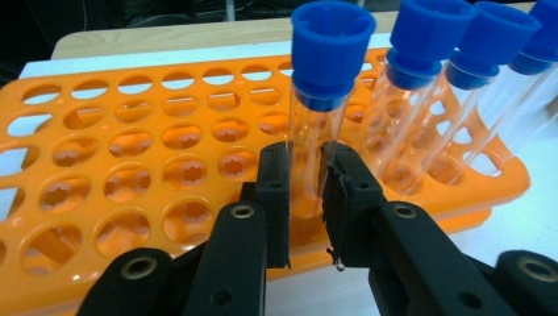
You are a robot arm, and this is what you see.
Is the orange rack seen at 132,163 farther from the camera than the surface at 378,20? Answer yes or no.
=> No.
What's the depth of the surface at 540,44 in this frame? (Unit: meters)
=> 0.082
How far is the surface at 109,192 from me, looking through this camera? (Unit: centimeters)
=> 11.9
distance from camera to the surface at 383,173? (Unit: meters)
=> 0.117
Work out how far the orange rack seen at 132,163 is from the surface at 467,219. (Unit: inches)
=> 6.5
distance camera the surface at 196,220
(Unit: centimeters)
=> 11.4
